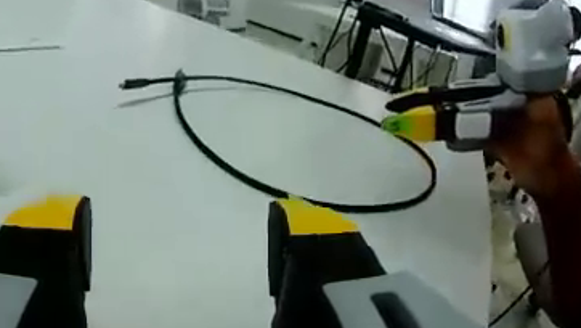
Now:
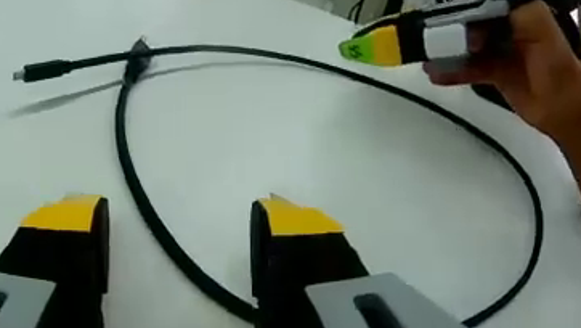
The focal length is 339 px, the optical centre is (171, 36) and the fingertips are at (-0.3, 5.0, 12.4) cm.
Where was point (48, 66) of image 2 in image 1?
[141, 80]
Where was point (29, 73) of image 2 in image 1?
[127, 84]
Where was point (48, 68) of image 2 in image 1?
[141, 81]
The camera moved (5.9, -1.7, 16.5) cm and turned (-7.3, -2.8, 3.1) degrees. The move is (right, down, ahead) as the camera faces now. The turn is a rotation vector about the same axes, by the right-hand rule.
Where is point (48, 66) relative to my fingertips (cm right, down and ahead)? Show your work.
Match in image 1: (141, 80)
Lens distortion: small
Corrected for the turn = (141, 80) rotated by (7.3, 2.8, -3.1) degrees = (159, 38)
Disparity in x = 159 - 48 = 111 px
Pixels from centre = 159 - 171 = -12 px
Depth = (focal length * move right - pixels from centre * move ahead) / disparity = (339 * 5.9 - (-12) * 16.5) / 111 = (2000.1 - (-198)) / 111 = 2198.1 / 111 = 19.8 cm
Right of the camera: about -7.5 cm
Down from the camera: about 1.8 cm
From the fingertips = (right, down, depth) - fingertips = (-7.5, 1.8, 19.8) - (-0.3, 5.0, 12.4) = (-7.2, -3.2, 7.4) cm
Would closing now pinch that exact spot? no
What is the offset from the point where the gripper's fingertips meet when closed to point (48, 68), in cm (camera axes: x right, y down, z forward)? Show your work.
Match in image 1: (141, 81)
Lens distortion: small
Corrected for the turn = (141, 81) rotated by (7.3, 2.8, -3.1) degrees = (159, 39)
Disparity in x = 159 - 48 = 111 px
Pixels from centre = 159 - 171 = -12 px
Depth = (focal length * move right - pixels from centre * move ahead) / disparity = (339 * 5.9 - (-12) * 16.5) / 111 = (2000.1 - (-198)) / 111 = 2198.1 / 111 = 19.8 cm
Right of the camera: about -7.5 cm
Down from the camera: about 1.9 cm
From the fingertips = (right, down, depth) - fingertips = (-7.5, 1.9, 19.8) - (-0.3, 5.0, 12.4) = (-7.2, -3.1, 7.4) cm
Would closing now pinch that exact spot? no
